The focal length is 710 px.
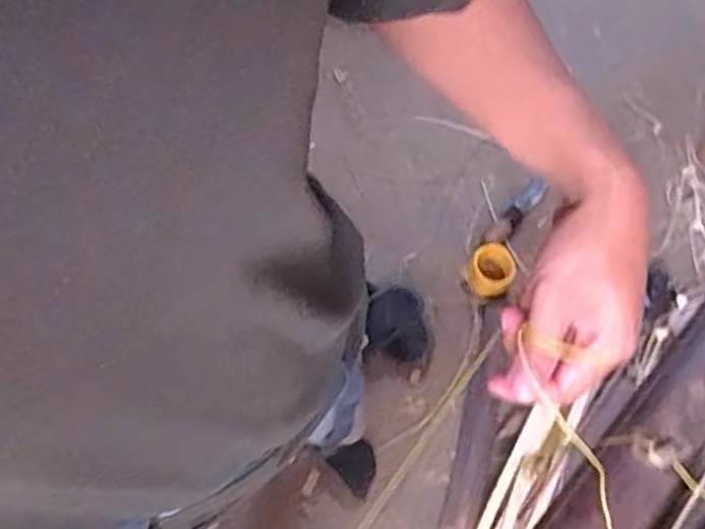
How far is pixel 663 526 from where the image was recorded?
20.46 inches

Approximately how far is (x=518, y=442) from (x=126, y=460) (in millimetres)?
1186

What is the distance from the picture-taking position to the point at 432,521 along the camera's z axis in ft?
4.546

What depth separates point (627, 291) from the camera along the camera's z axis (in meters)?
0.392

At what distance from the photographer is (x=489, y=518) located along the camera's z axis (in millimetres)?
1359

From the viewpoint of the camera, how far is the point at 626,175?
1.309 ft

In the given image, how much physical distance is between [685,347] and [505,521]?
0.875 meters

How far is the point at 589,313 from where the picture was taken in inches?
15.67

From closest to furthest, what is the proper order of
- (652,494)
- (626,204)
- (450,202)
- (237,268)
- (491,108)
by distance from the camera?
(237,268), (626,204), (491,108), (652,494), (450,202)

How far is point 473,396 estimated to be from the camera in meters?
1.502

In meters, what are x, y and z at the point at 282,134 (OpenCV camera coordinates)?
(-0.030, -0.056, 0.305)

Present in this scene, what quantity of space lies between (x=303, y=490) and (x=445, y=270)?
0.575 metres

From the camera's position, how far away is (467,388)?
151.1 cm

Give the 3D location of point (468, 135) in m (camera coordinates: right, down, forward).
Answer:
(0.282, -0.312, 1.721)

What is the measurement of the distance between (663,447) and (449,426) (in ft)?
3.279

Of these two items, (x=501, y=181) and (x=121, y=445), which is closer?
(x=121, y=445)

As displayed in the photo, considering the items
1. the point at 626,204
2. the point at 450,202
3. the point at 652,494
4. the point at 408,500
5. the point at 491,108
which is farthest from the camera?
the point at 450,202

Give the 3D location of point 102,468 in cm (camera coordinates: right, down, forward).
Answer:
(-11.8, 9.6, 33.4)

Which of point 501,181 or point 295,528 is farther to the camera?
point 501,181

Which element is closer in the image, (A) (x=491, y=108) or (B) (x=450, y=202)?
(A) (x=491, y=108)

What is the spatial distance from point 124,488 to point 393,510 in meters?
1.116

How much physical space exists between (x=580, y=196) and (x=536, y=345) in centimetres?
9.0

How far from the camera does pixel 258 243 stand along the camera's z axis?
1.025 feet
